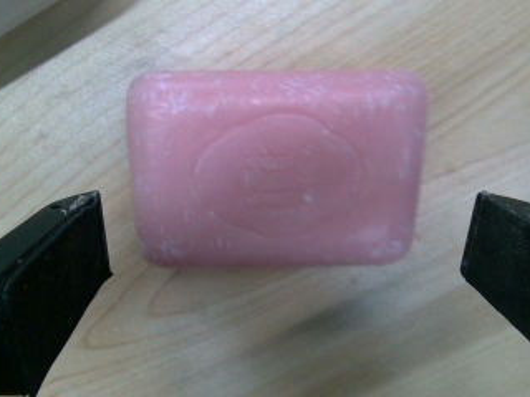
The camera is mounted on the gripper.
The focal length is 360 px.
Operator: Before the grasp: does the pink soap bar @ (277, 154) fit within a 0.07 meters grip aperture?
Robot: Yep.
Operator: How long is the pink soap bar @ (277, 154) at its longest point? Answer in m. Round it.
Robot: I'd say 0.07 meters.
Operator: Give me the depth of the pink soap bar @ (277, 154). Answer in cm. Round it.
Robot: About 9 centimeters from the camera.
